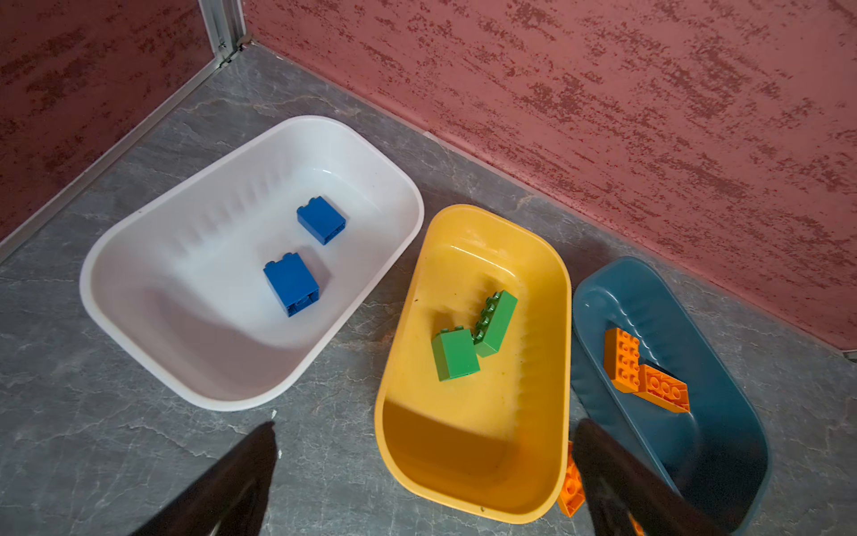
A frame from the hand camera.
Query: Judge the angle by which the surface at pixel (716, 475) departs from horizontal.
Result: 84°.
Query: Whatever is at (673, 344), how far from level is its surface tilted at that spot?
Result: 86°.
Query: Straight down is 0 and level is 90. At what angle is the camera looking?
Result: 31°.
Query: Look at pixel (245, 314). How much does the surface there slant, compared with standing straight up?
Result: 89°.
